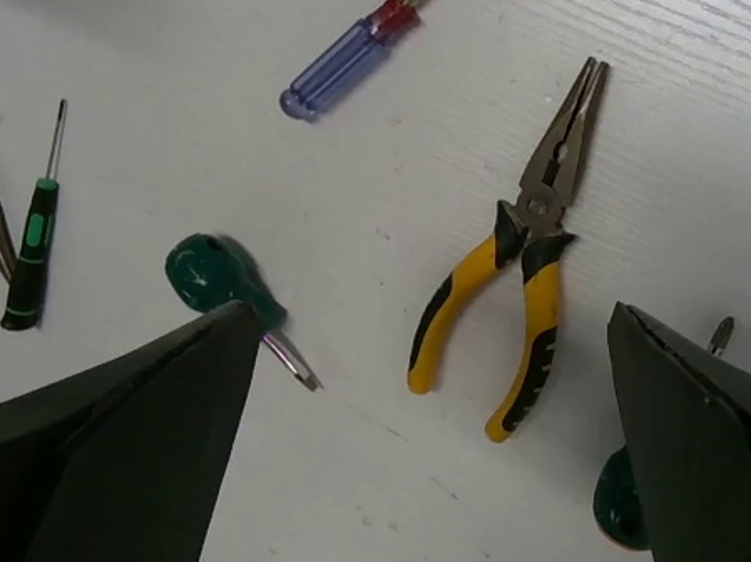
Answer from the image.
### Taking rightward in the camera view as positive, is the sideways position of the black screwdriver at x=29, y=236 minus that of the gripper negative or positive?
negative

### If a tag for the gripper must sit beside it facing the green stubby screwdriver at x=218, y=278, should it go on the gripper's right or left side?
left

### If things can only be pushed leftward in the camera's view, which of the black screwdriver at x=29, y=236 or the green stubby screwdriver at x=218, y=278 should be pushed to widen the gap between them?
the black screwdriver

